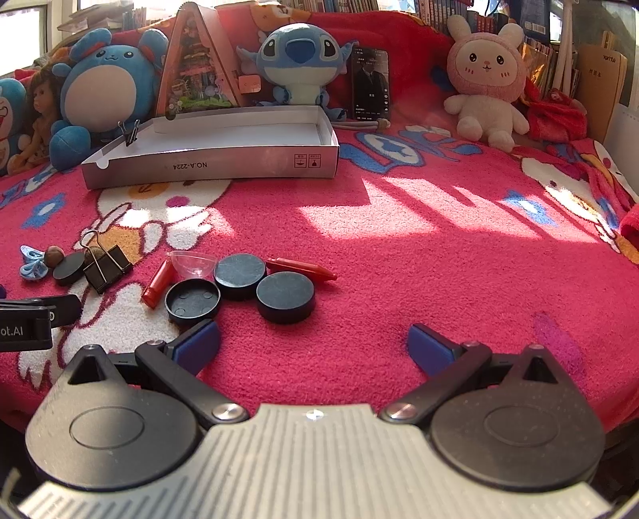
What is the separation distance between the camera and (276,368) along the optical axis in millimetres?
136

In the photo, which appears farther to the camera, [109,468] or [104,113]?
[104,113]

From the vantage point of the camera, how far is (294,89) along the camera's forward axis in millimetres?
449

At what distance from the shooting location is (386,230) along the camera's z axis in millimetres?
232

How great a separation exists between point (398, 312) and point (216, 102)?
1.548 feet

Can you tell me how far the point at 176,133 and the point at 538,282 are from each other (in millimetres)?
539

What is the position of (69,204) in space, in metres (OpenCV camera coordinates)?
(-0.290, -0.059, 0.257)

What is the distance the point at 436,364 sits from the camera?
0.336ft

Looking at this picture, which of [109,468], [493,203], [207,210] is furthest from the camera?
[493,203]

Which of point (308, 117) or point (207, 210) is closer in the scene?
point (207, 210)

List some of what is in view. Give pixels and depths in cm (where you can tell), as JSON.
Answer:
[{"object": "pink rabbit", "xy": [485, 80], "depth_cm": 42.1}, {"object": "binder clip", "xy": [133, 134], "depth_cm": 36.6}, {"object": "shallow white cardboard box", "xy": [212, 162], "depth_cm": 27.8}, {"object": "clear half-dome", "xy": [192, 264]}, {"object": "phone", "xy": [370, 84], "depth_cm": 50.7}]

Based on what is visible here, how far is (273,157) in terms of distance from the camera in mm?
282

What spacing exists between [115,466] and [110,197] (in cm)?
31.8

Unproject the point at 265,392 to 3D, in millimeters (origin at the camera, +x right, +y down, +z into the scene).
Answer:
(-23, 63, 125)

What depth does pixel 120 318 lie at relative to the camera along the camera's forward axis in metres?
0.15

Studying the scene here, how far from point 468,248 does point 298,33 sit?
42.0 centimetres

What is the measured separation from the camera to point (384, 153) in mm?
367

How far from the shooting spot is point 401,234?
0.23 m
